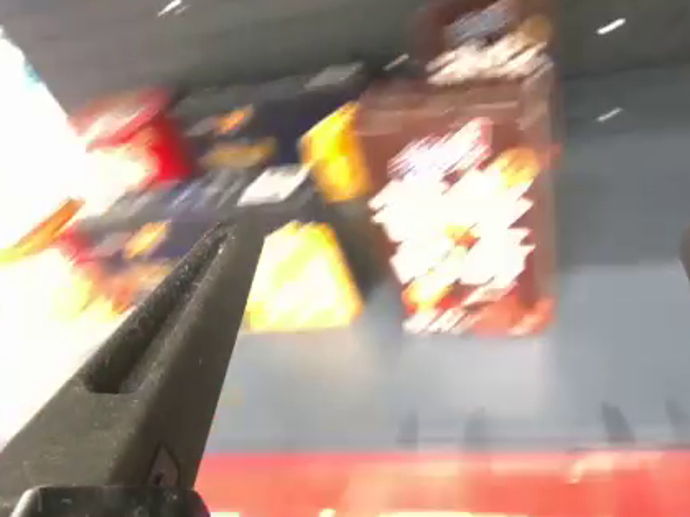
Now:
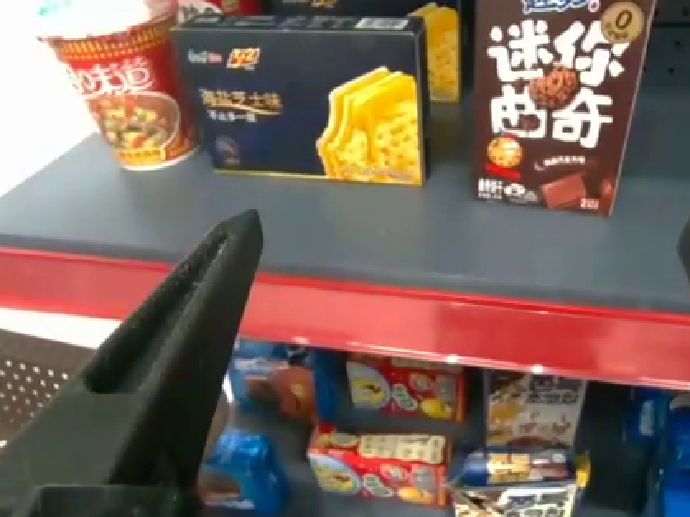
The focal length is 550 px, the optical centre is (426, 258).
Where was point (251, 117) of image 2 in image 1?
hidden
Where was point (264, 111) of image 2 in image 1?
hidden
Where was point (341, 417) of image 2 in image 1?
hidden
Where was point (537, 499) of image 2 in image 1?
out of view
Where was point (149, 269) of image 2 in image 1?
hidden
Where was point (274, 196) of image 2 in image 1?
hidden
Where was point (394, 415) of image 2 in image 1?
hidden
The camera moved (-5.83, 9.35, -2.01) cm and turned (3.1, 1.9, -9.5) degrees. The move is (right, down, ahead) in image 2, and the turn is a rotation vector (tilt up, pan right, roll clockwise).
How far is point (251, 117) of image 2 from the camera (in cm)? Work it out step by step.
In image 1: hidden, so can't triangulate
Estimated depth ≈ 35.2 cm
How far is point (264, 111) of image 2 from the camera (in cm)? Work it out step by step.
In image 1: hidden, so can't triangulate
Estimated depth ≈ 34.6 cm
